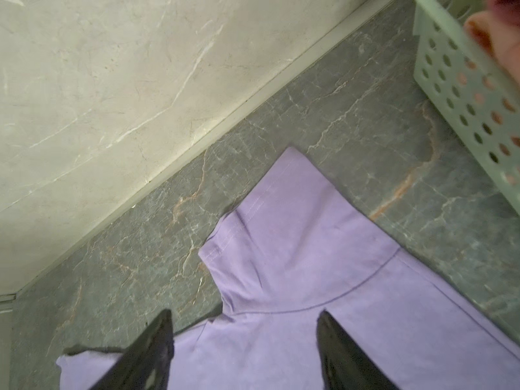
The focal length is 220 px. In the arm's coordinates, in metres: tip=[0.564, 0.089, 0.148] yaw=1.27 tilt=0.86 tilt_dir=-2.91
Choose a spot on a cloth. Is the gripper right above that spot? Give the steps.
Cloth: pixel (296, 256)
Spot straight below the gripper: (313, 283)
Offset right in the image ≈ -0.016 m
Offset up in the image ≈ 0.023 m
Image right, in the arm's axes = (cos(yaw), sin(yaw)) = (cos(1.27), sin(1.27)) = (0.296, 0.955)
Image up, in the arm's axes = (-sin(yaw), cos(yaw)) = (-0.955, 0.296)
Move = offset right × image right + offset up × image up = -0.016 × (0.296, 0.955) + 0.023 × (-0.955, 0.296) = (-0.027, -0.008) m
Target = tip + move = (0.564, 0.089) + (-0.027, -0.008) = (0.537, 0.081) m
Length of the move = √((-0.027)² + (-0.008)²) = 0.028 m
Lined up (within 0.02 m)? 0.028 ≥ 0.02, so no
